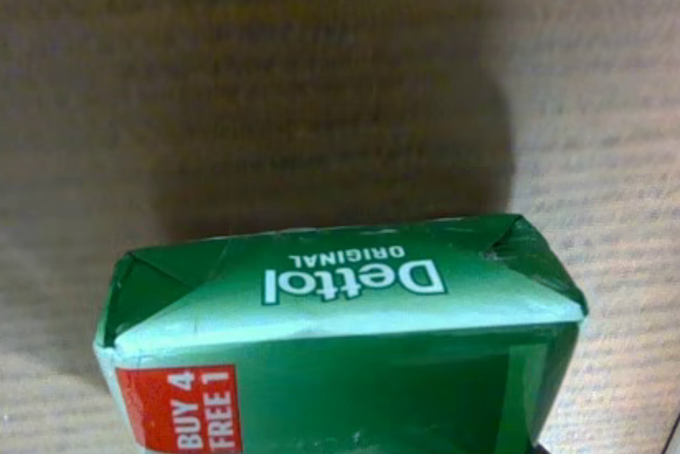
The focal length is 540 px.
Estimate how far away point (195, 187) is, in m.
0.072
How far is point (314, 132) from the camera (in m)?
0.070
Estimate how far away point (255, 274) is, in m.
0.061
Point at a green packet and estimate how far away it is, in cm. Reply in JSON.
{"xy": [332, 359], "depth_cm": 5.6}
